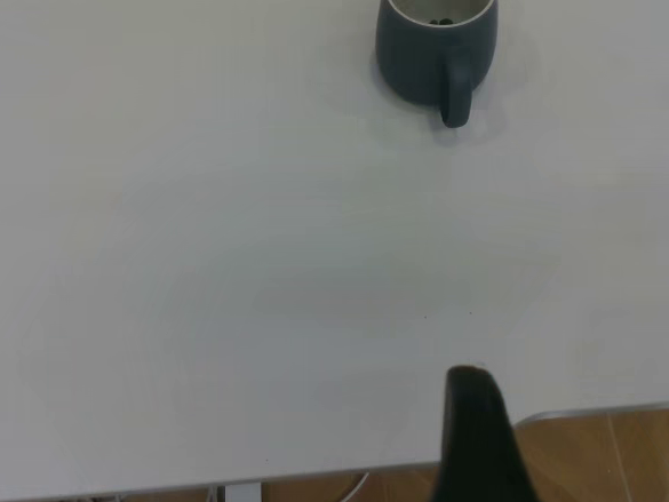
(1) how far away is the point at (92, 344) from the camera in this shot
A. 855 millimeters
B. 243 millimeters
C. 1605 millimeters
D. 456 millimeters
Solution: D
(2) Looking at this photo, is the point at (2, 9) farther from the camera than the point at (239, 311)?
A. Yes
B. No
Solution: A
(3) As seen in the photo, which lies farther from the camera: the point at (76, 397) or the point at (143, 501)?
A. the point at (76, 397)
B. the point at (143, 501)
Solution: B
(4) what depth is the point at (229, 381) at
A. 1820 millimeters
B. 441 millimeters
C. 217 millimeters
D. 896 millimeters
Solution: B
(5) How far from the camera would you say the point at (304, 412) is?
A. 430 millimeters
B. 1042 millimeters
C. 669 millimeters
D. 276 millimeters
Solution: A
